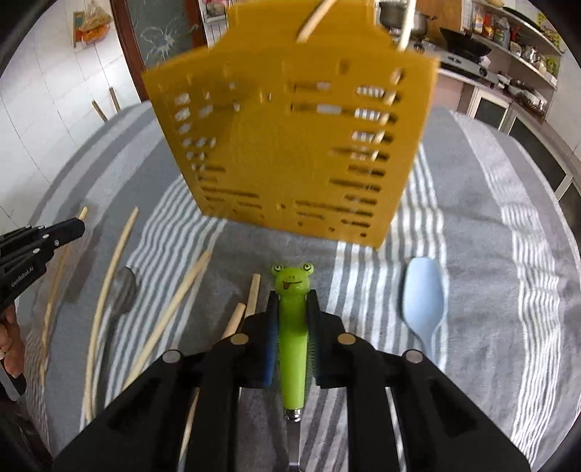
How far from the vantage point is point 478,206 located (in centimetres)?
16.9

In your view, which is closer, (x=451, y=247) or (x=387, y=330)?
(x=387, y=330)

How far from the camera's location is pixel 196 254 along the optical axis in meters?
0.166

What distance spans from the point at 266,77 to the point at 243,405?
0.576 ft

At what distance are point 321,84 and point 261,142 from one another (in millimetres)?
47

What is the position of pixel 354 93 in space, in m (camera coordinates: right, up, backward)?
(0.027, 0.062, -0.078)

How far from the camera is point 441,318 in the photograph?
0.122 meters

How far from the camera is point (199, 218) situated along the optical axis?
18.5 centimetres

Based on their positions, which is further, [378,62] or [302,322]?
[302,322]

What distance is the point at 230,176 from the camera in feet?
0.464

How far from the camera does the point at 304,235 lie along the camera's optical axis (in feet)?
0.555

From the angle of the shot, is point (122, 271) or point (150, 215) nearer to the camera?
point (122, 271)

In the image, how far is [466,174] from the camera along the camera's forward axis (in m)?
0.194

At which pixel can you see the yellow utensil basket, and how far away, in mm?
(291, 145), 111 mm

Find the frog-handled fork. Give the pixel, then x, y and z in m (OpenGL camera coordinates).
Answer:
(292, 327), at (0.001, -0.046, -0.108)

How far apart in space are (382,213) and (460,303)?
9.4 cm

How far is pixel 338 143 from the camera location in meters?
0.102

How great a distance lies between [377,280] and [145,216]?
0.220 m

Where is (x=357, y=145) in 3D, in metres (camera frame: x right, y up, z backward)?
(0.033, 0.046, -0.100)
